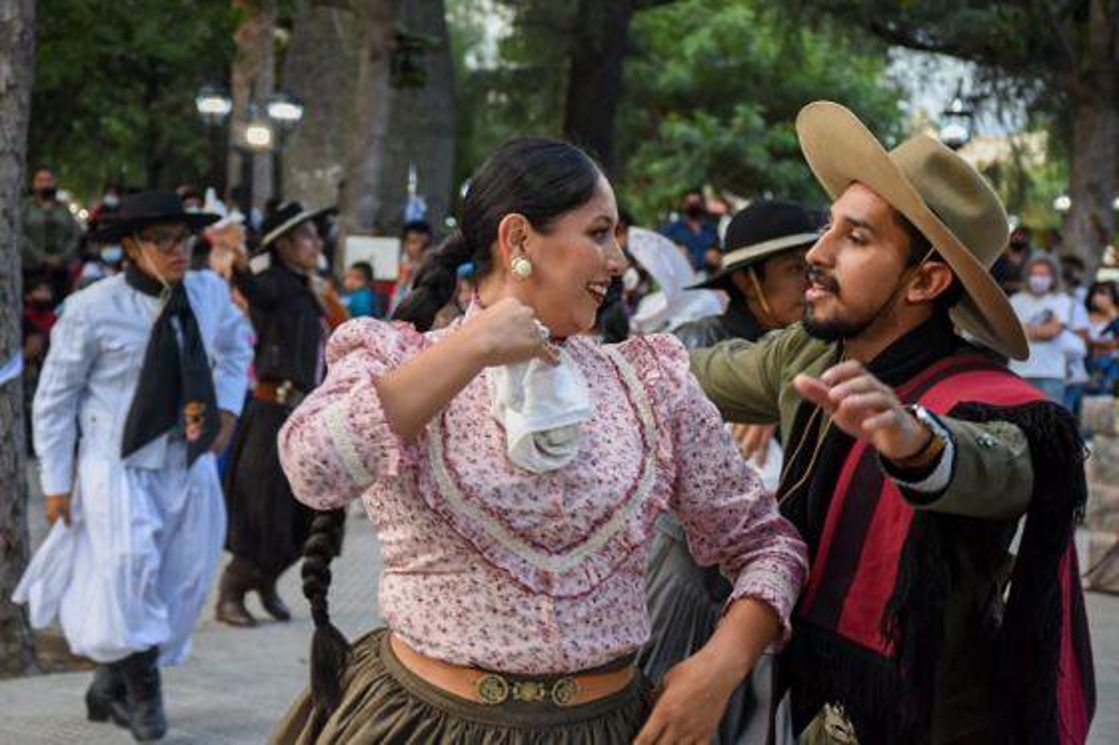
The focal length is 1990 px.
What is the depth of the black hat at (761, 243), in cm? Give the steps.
Opposite edges: (690, 287), (823, 220)
Real size ≈ 44.8 cm
Size in the image = √((823 - 690)² + (287 - 220)²) = 149 px
Distance from the camera = focal length · real size / size in the image = 1990 · 44.8 / 149 = 598.3 cm
